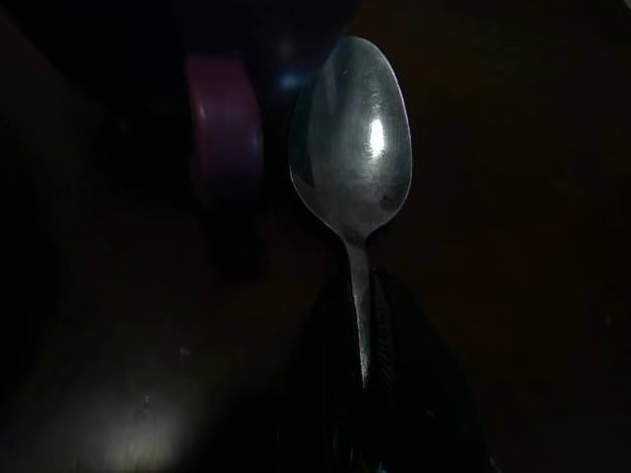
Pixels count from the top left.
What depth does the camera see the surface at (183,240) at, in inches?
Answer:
4.0 inches.
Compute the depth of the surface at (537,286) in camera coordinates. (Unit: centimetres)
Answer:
13.1 centimetres.
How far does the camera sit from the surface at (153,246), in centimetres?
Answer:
10.0 centimetres.
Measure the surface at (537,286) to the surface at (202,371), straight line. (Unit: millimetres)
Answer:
106 millimetres.
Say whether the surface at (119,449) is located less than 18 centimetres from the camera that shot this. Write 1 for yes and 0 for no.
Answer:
1
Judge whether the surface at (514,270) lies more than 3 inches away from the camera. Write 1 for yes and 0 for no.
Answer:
1
